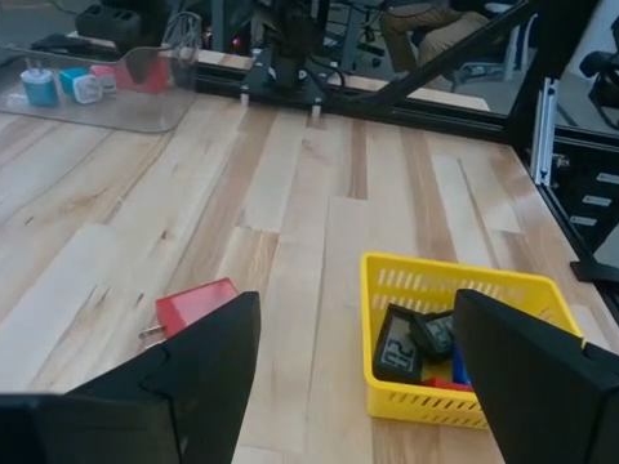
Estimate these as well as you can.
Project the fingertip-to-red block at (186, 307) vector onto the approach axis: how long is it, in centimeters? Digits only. 16
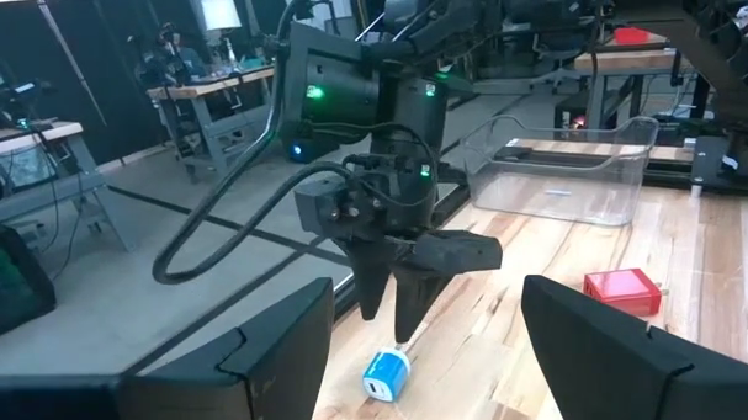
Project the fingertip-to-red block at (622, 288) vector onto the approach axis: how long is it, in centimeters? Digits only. 25
